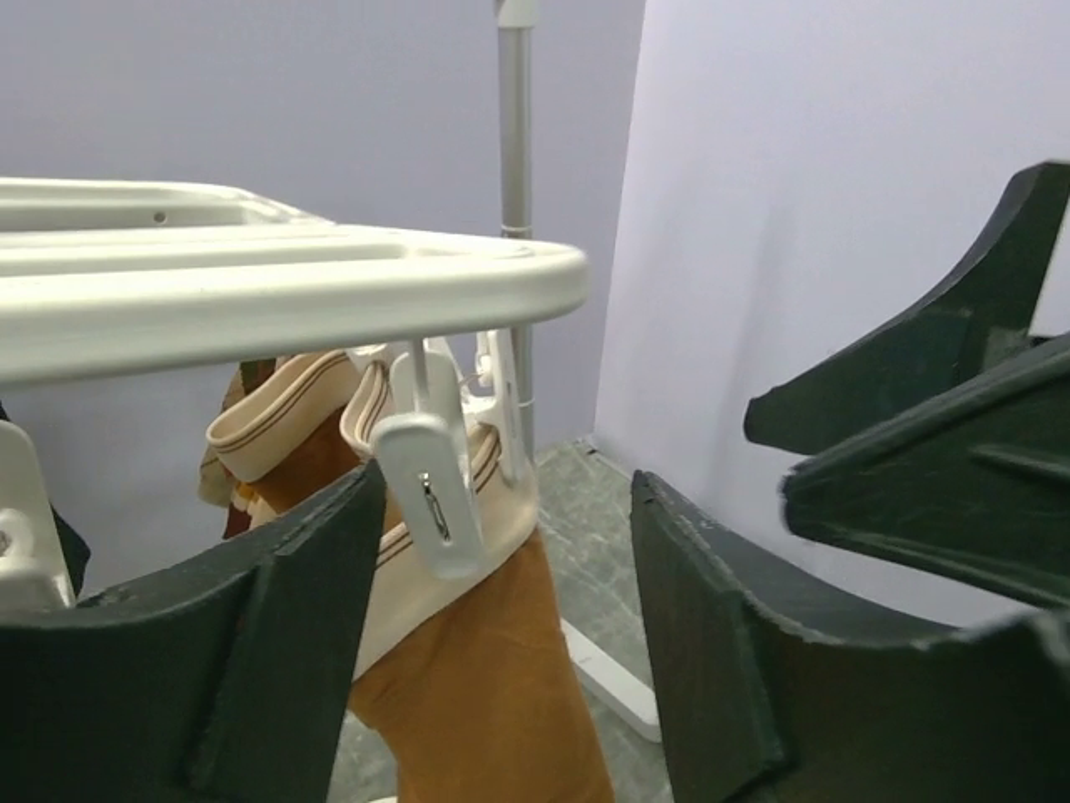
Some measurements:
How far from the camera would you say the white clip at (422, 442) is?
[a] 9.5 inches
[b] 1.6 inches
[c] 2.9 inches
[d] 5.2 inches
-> d
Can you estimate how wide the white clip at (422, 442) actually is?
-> 0.7 inches
